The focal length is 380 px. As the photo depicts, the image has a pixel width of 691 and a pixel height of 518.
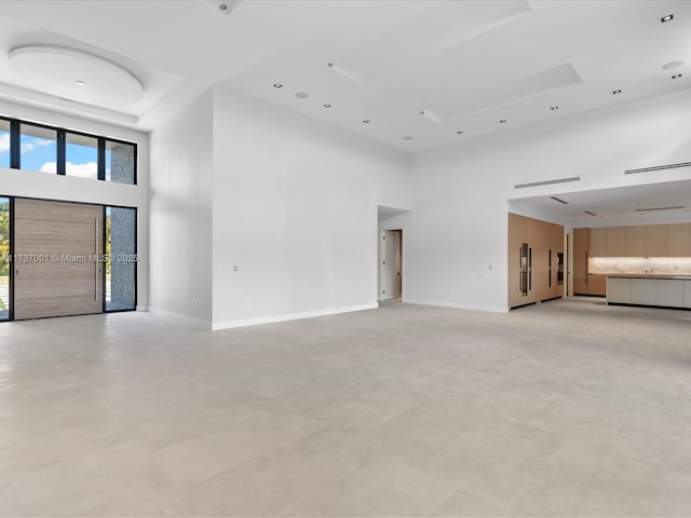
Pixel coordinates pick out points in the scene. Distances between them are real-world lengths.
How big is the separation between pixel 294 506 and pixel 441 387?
7.61ft

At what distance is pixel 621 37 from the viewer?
19.0ft

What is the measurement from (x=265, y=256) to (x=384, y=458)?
617 centimetres

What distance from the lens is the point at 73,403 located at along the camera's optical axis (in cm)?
355

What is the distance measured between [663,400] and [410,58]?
5.92 meters

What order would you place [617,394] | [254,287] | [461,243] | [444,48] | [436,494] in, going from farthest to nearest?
[461,243], [254,287], [444,48], [617,394], [436,494]

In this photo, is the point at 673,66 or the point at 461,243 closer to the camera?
the point at 673,66

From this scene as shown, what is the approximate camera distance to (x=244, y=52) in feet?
20.1

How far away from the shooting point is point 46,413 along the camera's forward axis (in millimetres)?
3303

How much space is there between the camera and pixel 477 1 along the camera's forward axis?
5.06m

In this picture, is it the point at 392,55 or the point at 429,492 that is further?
the point at 392,55

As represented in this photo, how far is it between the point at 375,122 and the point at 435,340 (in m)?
5.79

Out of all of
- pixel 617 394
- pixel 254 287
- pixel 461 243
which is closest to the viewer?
pixel 617 394

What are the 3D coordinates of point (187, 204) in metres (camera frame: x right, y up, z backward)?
(-3.49, 1.20, -8.32)

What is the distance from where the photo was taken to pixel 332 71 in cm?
688

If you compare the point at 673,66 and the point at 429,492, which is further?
the point at 673,66

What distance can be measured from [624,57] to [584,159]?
114 inches

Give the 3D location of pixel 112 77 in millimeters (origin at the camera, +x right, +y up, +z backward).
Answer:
(-4271, 3340, -6930)

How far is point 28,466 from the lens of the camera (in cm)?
245

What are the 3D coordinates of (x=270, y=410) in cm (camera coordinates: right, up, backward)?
(-67, -136, -339)

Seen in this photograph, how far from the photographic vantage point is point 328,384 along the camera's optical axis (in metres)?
4.10

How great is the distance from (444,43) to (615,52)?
2885mm

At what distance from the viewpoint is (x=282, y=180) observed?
28.2 feet
